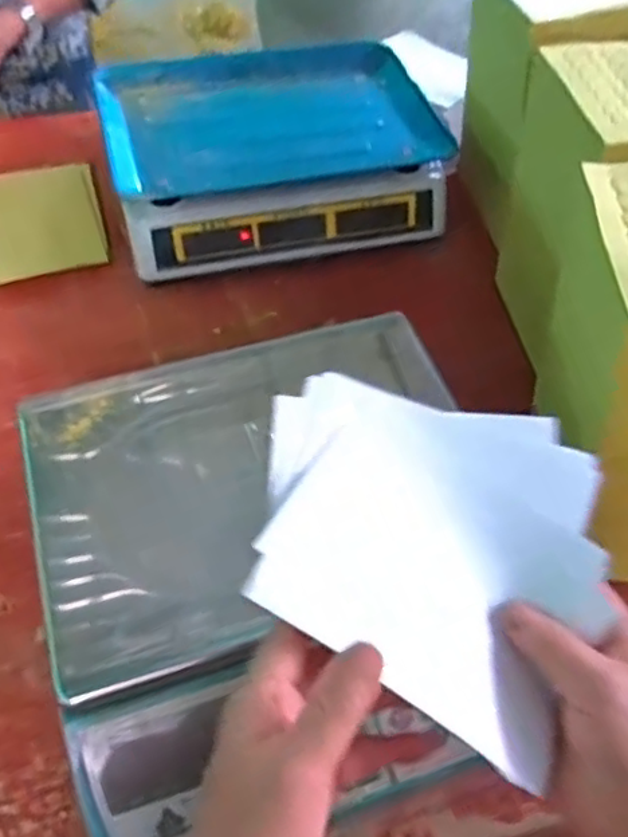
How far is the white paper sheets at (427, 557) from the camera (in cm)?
38.1
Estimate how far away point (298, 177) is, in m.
0.756
